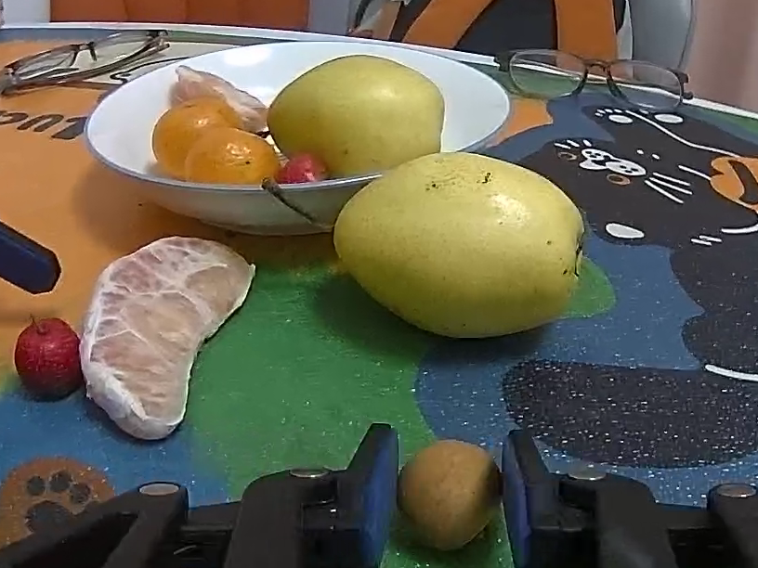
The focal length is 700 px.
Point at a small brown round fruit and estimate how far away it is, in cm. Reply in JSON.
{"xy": [451, 483], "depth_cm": 14.0}
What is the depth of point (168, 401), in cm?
18.9
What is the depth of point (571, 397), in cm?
21.5
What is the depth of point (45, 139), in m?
0.37
